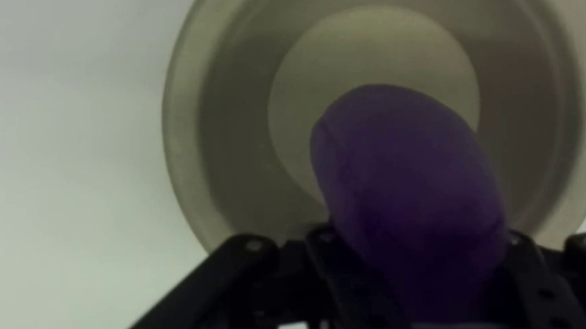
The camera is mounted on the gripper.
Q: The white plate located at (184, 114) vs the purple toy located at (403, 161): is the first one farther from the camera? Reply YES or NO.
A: YES
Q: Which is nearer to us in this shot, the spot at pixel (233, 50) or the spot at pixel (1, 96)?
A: the spot at pixel (233, 50)
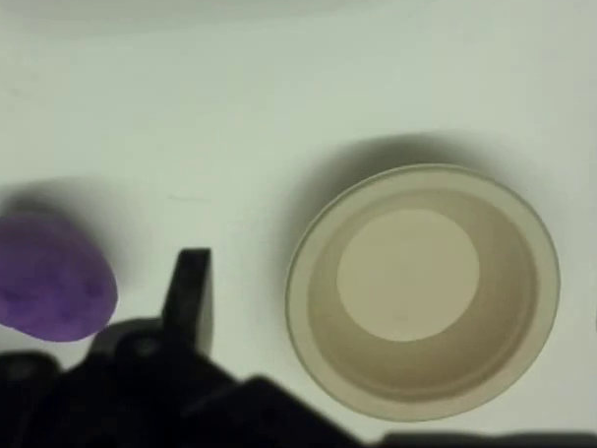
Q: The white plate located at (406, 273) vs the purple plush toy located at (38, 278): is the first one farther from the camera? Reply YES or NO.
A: YES
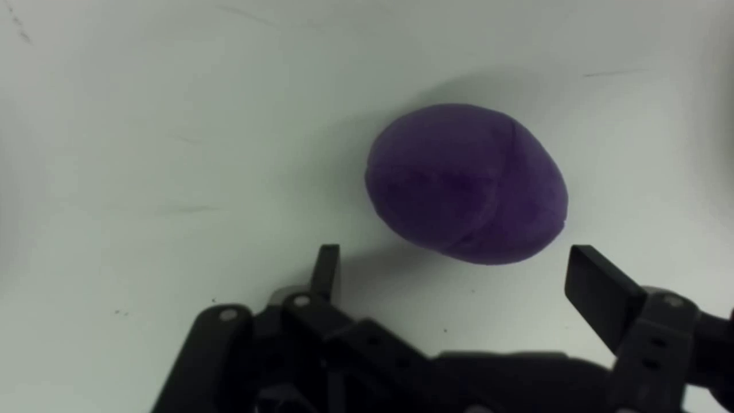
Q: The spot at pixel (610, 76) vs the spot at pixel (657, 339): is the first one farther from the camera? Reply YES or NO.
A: YES
